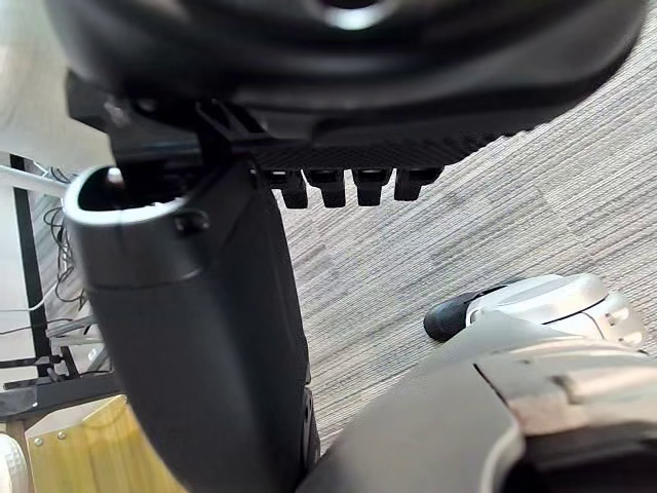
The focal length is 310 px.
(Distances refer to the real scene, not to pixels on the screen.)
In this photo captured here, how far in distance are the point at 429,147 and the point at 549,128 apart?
0.60 m

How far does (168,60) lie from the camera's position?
0.04 m

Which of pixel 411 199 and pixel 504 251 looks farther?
pixel 504 251

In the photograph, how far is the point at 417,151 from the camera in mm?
64

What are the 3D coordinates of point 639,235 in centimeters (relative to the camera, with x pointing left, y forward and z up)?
(-45.2, 45.0, 2.3)

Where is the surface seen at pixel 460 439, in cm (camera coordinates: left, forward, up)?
(-2.7, 6.5, -3.9)

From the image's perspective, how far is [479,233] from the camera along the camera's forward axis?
545mm

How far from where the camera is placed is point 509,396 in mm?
71

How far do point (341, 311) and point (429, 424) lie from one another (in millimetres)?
575

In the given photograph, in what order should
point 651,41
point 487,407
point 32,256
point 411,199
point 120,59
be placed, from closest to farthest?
point 120,59, point 487,407, point 411,199, point 651,41, point 32,256

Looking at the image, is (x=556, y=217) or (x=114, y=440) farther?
(x=556, y=217)

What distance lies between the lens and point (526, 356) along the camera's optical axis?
0.285 ft

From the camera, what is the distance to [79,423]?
334mm

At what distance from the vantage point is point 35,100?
661mm

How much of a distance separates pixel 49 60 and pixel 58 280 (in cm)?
76.9

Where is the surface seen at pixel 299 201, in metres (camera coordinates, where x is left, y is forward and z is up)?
(0.014, 0.128, 0.020)

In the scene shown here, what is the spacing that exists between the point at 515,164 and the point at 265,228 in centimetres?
59.4

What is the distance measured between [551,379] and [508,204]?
1.750ft

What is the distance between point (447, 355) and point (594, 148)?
0.57 m

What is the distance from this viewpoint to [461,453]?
6.1 cm

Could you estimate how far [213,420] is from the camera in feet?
0.17

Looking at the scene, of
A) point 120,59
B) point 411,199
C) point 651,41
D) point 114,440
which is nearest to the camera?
point 120,59
